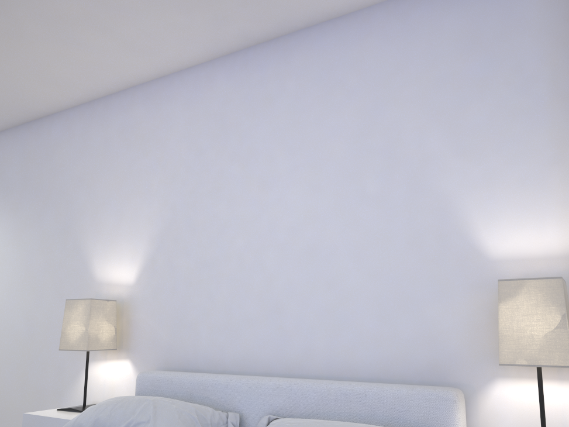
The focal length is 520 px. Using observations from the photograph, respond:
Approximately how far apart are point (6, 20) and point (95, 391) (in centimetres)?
201

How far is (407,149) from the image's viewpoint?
222 centimetres

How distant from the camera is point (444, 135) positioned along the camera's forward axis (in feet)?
7.02

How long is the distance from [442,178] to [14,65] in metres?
2.46

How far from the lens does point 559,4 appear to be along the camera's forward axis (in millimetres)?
2008

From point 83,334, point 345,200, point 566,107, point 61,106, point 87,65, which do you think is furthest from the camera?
point 61,106

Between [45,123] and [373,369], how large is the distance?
9.47 ft

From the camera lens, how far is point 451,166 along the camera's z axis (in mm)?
2099

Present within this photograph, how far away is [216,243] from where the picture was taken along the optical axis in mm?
2668

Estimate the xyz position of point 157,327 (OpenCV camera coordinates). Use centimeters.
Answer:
(-69, 62, 277)

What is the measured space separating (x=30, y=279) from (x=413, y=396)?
106 inches

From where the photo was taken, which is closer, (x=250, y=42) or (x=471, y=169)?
(x=471, y=169)

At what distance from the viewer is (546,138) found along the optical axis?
6.34 ft

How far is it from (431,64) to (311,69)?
1.96ft

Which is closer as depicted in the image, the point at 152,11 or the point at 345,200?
the point at 345,200

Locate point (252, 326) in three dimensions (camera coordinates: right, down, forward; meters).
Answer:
(-0.15, 0.54, 2.45)

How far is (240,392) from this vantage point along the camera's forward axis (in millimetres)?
2214

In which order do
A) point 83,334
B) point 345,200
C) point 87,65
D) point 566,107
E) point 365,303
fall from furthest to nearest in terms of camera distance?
point 87,65
point 83,334
point 345,200
point 365,303
point 566,107

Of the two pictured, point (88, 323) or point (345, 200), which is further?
point (88, 323)

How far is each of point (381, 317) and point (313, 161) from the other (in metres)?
0.80

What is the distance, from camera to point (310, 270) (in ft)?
7.70

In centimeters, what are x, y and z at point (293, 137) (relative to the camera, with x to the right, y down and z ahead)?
(4, -37, 254)

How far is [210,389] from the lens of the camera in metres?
2.30
